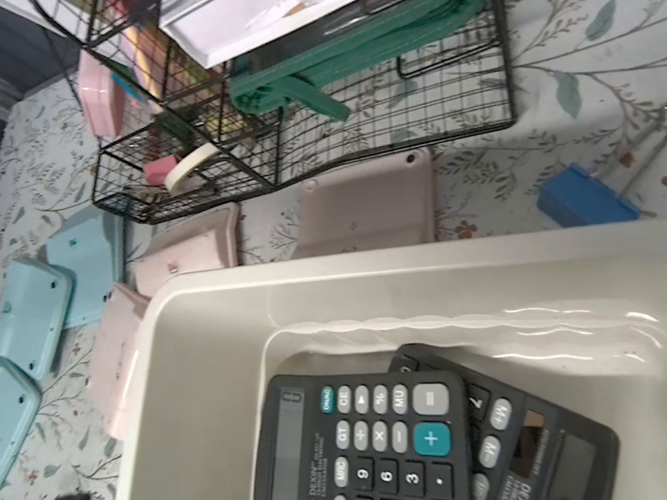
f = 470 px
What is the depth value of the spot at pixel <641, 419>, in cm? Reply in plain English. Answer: In this image, the depth of the spot at pixel <641, 419> is roughly 27.2cm.
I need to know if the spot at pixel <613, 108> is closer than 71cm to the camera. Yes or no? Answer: yes
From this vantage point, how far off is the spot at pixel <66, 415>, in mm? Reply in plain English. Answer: The camera sees the spot at pixel <66, 415> at a depth of 528mm.
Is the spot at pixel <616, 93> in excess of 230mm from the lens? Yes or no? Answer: yes
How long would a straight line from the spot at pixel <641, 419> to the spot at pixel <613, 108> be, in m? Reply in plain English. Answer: The spot at pixel <613, 108> lies at a distance from the spot at pixel <641, 419> of about 0.188m.
